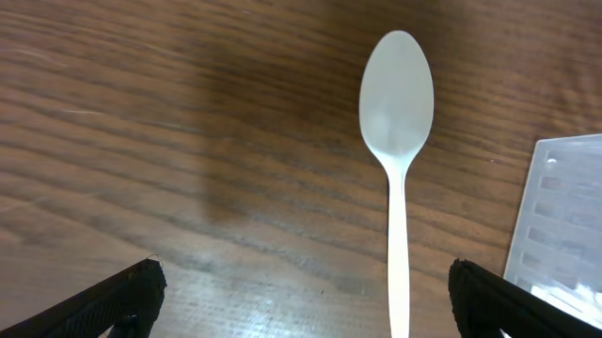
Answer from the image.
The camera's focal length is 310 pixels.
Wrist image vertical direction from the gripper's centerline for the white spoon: up
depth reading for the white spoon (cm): 14.5
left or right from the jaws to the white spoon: right
